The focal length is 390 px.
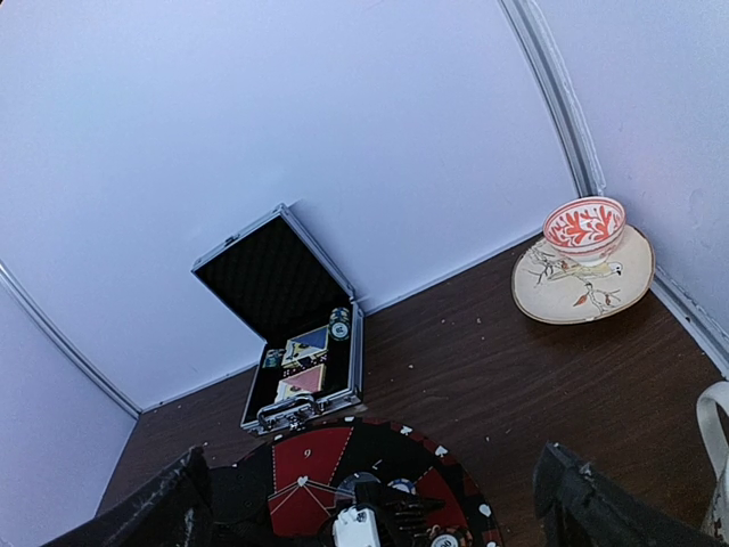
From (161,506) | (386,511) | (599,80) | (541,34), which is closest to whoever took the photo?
(161,506)

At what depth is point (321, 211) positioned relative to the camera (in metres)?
0.614

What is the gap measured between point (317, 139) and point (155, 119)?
0.276m

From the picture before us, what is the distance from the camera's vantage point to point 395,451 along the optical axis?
1.361 feet

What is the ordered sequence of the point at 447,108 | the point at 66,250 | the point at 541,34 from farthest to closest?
the point at 66,250 > the point at 447,108 > the point at 541,34

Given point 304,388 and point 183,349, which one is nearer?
point 304,388

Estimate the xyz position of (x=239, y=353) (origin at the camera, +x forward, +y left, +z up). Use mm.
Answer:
(768, 273, -175)

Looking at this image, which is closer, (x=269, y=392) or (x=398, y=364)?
(x=398, y=364)

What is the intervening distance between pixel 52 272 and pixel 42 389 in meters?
0.290

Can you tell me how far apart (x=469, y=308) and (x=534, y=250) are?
0.425ft

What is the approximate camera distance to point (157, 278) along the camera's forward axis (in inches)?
26.93

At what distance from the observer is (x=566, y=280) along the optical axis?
1.532ft

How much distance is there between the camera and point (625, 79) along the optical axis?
32.0cm

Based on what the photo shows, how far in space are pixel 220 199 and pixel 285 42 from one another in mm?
275

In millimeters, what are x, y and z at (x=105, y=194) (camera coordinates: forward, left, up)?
(594, 492, 142)

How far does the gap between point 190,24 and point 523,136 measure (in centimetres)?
53.9

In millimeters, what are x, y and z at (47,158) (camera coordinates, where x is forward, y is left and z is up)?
(551, 632, 218)

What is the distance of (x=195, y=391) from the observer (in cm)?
80.1

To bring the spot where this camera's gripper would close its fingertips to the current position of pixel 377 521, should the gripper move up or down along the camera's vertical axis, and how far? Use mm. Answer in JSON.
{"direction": "down", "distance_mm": 108}

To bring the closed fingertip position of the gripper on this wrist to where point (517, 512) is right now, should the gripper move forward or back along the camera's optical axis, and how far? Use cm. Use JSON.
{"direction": "forward", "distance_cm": 19.4}

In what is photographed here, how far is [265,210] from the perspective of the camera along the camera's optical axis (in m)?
0.614

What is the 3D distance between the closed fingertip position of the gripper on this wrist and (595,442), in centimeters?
31.1

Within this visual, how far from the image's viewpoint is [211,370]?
799mm

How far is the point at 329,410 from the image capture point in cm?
52.0

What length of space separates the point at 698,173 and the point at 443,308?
15.84 inches

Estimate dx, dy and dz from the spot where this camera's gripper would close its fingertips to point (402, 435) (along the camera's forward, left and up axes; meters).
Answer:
(0.335, -0.037, -0.140)
